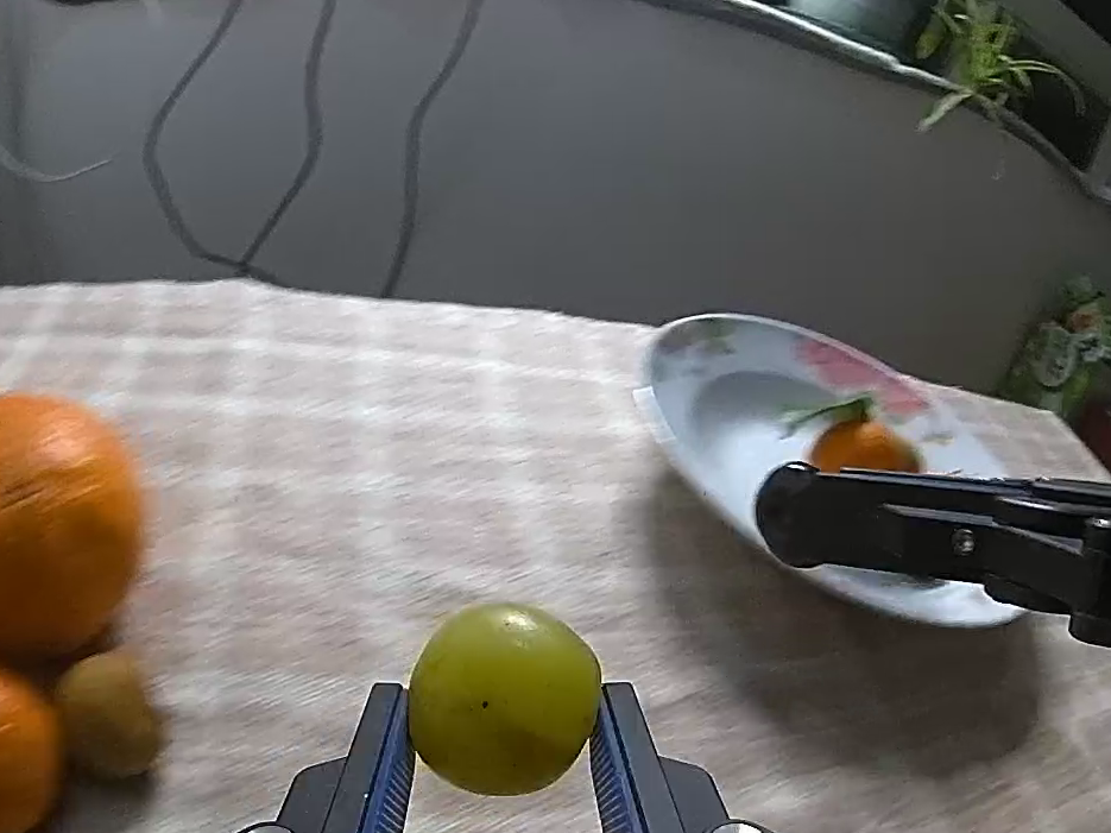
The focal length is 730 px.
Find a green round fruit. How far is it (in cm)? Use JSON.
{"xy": [503, 699], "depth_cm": 10.5}
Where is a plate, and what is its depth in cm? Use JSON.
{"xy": [708, 393], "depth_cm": 27.6}
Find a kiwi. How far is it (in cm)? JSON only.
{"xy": [111, 717], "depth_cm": 13.1}
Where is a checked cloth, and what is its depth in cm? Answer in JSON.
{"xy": [328, 465], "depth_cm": 22.7}
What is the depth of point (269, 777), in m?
0.147
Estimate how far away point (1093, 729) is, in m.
0.204
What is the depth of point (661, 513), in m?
0.244
